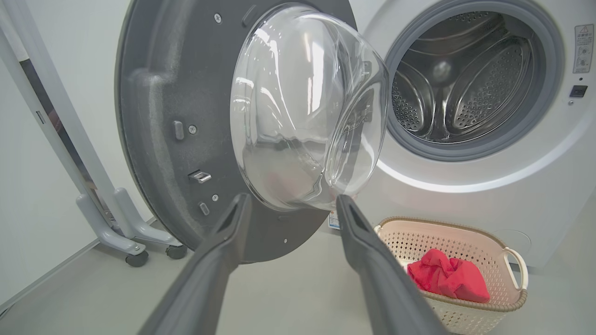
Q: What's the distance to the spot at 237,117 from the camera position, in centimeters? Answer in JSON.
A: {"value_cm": 22.5}
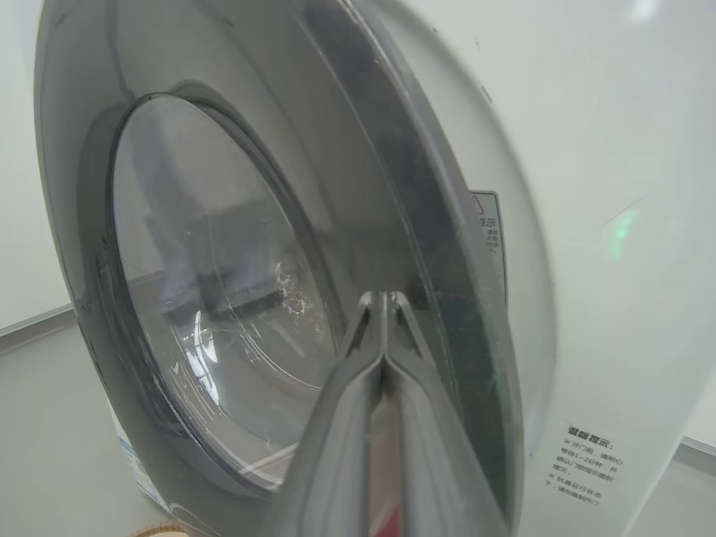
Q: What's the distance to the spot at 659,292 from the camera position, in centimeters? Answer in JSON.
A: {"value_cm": 13.5}
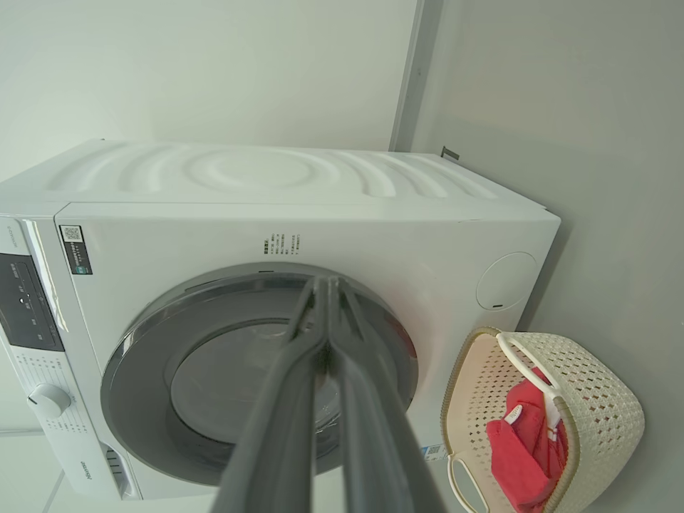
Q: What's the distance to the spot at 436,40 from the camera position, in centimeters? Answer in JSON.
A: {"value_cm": 62.3}
